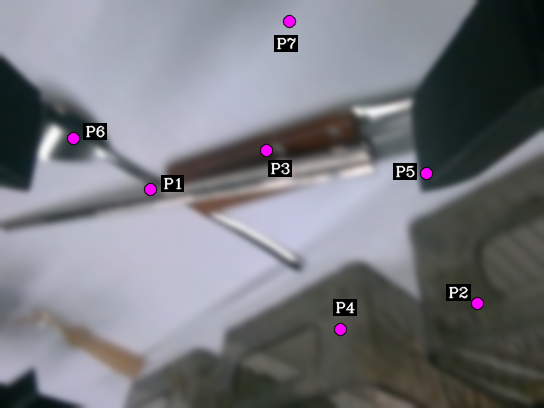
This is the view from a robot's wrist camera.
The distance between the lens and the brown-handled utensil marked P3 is 0.18 m.
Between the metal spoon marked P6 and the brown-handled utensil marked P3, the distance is 0.10 m.
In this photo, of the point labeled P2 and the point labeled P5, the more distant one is the point labeled P2.
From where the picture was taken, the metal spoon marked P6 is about 0.18 m away.
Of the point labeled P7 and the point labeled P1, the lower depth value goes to the point labeled P7.
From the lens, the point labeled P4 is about 0.22 m away.
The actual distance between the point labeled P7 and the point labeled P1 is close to 0.12 m.
